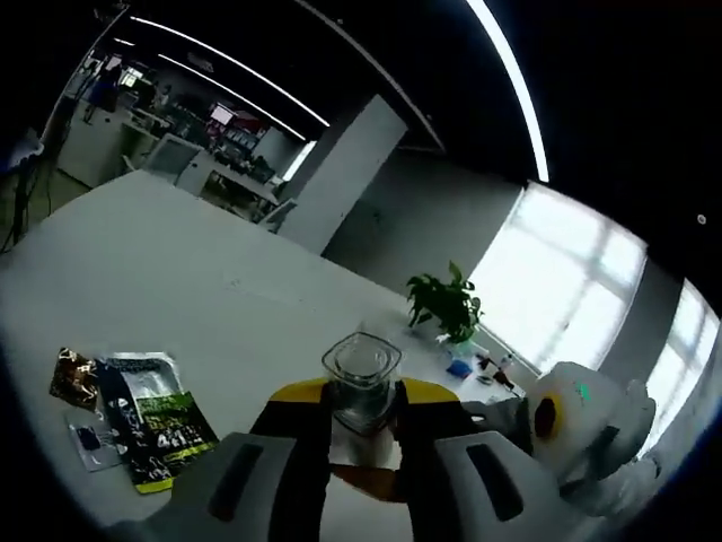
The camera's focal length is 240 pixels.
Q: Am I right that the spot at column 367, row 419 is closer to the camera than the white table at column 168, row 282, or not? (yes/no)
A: Yes
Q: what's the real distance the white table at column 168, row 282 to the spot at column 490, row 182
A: About 3.30 m
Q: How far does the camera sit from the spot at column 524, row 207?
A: About 2.32 m
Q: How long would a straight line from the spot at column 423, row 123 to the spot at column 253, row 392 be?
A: About 3.39 m
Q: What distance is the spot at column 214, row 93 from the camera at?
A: About 3.45 m
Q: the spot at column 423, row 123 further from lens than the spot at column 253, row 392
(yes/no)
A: Yes
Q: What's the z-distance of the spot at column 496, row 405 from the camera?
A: About 0.13 m
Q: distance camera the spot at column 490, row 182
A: About 2.68 m
